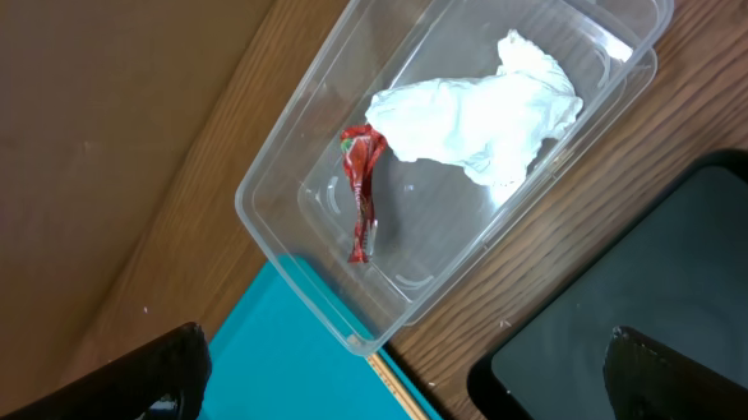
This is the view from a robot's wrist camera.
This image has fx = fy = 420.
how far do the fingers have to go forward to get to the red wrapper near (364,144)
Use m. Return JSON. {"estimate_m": 0.308}
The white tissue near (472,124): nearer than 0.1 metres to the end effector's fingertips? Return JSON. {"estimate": false}
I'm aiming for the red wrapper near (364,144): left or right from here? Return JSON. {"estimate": "left"}
